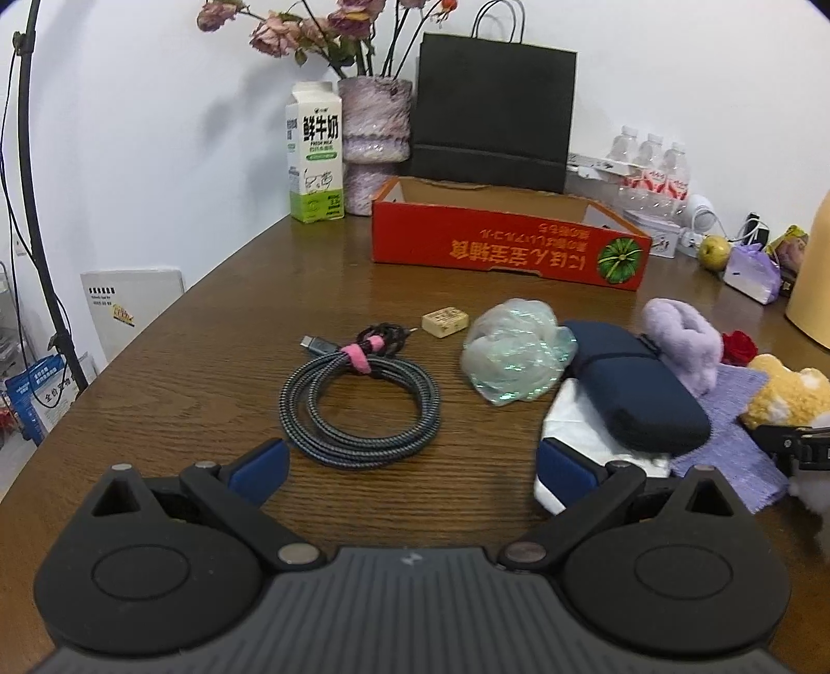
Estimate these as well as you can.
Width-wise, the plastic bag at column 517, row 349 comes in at 6.6 cm.
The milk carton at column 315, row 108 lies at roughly 49.1 cm from the camera.
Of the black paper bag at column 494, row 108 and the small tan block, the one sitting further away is the black paper bag.
